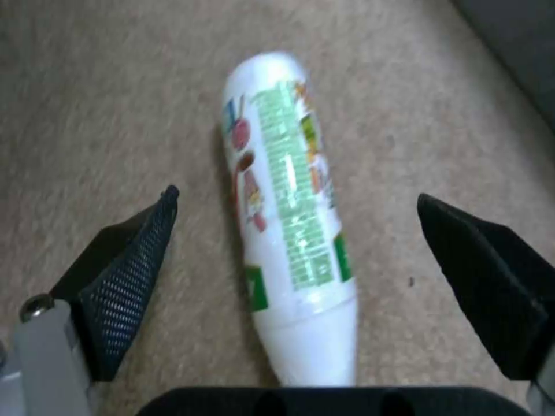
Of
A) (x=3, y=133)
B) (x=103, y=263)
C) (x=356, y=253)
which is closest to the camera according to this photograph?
(x=103, y=263)

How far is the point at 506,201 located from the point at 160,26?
0.375 metres

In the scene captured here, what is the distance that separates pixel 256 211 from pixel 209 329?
0.052 meters

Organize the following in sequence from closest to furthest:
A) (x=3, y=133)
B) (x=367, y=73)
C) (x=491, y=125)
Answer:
(x=3, y=133) < (x=367, y=73) < (x=491, y=125)

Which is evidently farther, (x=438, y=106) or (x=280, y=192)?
(x=438, y=106)

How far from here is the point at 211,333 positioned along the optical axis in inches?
5.44

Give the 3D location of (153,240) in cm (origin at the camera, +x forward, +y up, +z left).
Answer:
(9.9, -0.9, 4.4)

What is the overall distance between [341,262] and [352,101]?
0.443ft

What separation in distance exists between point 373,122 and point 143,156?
0.179 metres

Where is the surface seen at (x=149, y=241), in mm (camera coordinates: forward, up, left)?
(97, -9, 44)

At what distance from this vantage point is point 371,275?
196 millimetres

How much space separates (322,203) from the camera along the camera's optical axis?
0.127m

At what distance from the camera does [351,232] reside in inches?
7.70

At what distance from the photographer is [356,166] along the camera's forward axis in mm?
213

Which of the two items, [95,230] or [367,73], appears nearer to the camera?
[95,230]

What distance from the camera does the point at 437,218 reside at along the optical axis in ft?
0.347

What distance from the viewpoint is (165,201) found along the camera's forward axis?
11.1 cm

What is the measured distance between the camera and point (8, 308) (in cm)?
10.8

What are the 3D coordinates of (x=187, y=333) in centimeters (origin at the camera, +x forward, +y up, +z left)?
(13.3, -4.6, 4.3)

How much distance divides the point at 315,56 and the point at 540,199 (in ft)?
1.180

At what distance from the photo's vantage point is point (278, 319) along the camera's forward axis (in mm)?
117

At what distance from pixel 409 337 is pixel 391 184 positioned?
89 mm

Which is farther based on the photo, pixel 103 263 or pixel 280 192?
pixel 280 192
